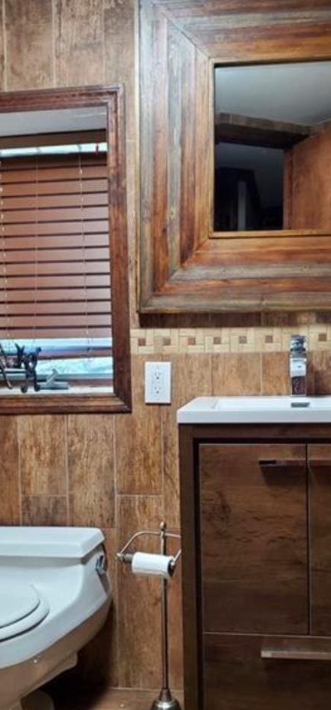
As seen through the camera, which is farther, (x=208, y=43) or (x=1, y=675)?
(x=208, y=43)

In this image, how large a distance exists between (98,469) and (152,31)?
1.31 metres

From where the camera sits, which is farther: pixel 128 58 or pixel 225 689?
pixel 128 58

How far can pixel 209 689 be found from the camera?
143cm

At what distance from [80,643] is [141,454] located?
0.57 m

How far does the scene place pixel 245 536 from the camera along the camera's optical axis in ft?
4.67

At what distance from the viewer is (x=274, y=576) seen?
4.64ft

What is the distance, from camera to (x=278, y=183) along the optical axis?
179 centimetres

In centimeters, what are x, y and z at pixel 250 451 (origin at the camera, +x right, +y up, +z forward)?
(20, -23, 142)

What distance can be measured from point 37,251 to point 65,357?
1.22 feet

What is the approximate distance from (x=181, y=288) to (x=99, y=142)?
0.60m

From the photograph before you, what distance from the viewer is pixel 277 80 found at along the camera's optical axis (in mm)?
1813

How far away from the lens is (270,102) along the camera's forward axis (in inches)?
71.6

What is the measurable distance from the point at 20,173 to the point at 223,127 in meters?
0.72

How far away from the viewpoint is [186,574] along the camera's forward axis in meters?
1.43

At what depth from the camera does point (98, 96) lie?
1.87 m

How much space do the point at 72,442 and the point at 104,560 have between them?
0.38 metres

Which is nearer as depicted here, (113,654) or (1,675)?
(1,675)

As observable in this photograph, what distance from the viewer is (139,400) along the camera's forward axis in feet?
6.11

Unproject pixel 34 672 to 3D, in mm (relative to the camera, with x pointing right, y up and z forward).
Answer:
(-317, -770, 1420)

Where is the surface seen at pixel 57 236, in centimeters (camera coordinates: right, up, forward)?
(-36, 40, 206)
